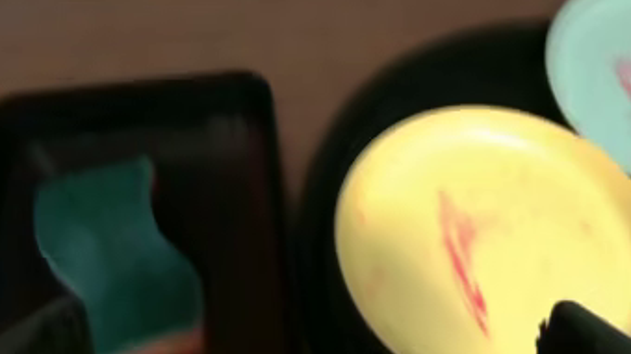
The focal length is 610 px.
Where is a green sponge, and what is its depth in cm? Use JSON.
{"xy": [115, 262], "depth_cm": 32.3}
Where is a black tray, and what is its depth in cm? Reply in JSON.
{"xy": [483, 69], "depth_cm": 44.2}
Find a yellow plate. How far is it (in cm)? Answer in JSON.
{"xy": [500, 225], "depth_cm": 36.3}
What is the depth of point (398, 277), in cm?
34.0
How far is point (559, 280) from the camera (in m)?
0.340
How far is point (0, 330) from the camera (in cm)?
32.6
